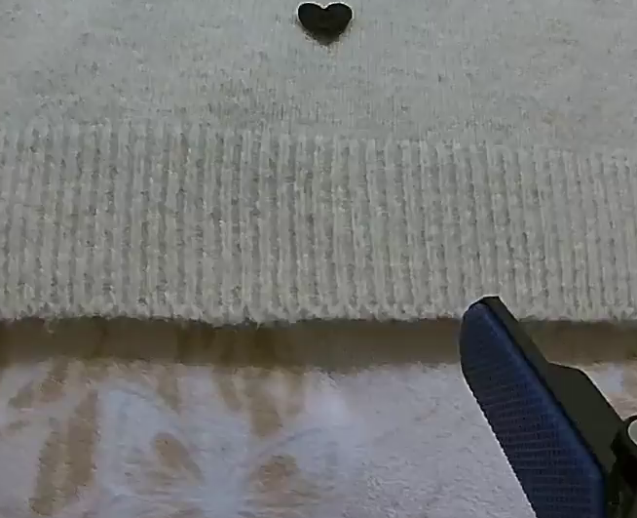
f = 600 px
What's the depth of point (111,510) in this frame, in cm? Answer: 14.0 cm.
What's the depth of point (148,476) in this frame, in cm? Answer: 14.6 cm.
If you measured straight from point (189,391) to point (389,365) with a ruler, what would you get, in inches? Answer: 2.1 in.
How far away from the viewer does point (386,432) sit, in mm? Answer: 156 mm.
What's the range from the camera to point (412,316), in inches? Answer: 6.6 in.
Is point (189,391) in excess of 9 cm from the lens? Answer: Yep.
